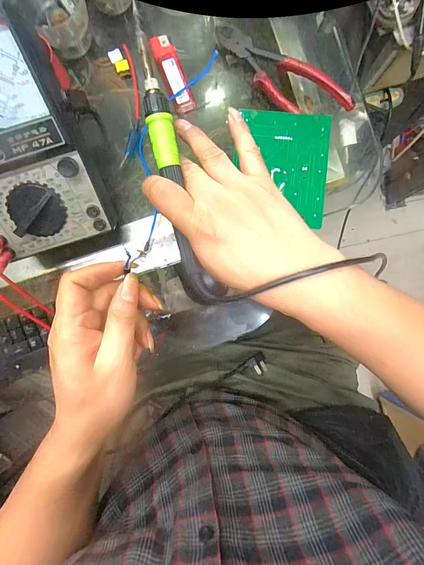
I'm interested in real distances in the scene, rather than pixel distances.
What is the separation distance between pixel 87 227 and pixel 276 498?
311mm

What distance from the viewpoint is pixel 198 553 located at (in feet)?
0.76

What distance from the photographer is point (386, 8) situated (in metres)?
0.35

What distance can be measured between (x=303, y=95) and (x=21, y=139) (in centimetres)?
27.4

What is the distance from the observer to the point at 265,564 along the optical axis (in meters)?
0.24

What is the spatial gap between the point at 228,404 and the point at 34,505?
9.34 inches

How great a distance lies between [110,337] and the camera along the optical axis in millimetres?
232

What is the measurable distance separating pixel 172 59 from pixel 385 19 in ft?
0.87

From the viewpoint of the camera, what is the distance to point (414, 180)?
1.03 metres

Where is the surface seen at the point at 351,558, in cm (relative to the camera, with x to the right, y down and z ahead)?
(10.8, 21.3, 23.0)

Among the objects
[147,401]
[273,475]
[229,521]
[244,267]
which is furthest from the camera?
[147,401]

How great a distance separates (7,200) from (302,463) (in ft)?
1.25

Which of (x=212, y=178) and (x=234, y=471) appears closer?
(x=212, y=178)

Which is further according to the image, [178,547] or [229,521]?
[229,521]

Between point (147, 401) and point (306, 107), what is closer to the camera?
point (306, 107)

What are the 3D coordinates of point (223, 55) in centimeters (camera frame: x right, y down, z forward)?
(1.2, -23.8, 31.3)

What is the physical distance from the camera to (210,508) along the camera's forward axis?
0.27m

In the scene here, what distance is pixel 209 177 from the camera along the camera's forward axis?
245 millimetres

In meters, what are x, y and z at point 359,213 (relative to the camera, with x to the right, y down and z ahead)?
(0.569, -0.268, 1.155)

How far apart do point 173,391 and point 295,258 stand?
356mm

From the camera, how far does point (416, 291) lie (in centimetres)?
125.6

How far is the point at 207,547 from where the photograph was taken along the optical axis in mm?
235

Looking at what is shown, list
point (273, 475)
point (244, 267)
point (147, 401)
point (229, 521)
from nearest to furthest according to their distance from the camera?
point (244, 267)
point (229, 521)
point (273, 475)
point (147, 401)
